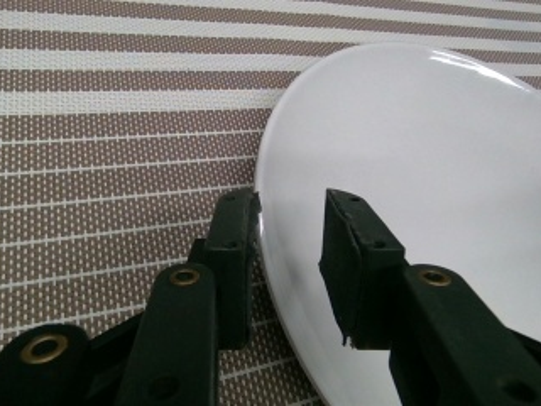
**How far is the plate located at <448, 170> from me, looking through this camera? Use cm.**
17.6 centimeters from the camera.

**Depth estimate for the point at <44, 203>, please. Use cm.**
The camera is 11.9 centimeters from the point at <44, 203>.

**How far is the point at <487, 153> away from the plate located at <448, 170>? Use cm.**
Approximately 3.0 centimeters.

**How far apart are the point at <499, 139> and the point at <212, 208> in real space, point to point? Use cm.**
Around 15.8 centimeters.

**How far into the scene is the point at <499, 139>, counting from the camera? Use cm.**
Looks like 19.5 centimeters.

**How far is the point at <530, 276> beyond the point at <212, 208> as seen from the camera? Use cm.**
2.8 centimeters farther.

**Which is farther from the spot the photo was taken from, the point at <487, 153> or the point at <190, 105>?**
The point at <487, 153>, it's more distant.

